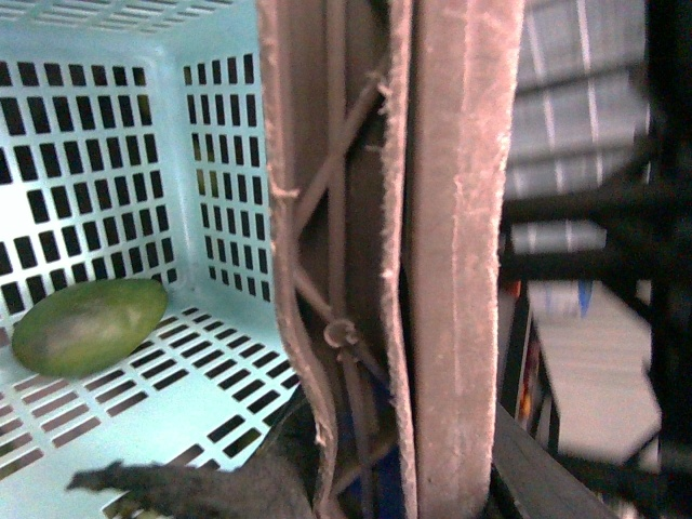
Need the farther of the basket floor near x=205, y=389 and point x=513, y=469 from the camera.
It would be the basket floor near x=205, y=389.
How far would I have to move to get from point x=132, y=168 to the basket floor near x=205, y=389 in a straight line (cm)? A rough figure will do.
~17 cm
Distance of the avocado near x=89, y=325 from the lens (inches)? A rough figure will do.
Roughly 11 in.
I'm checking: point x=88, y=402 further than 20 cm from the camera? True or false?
true
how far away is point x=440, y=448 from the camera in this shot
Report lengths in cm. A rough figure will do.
7 cm from the camera.
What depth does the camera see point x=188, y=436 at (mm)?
Roughly 252 mm.
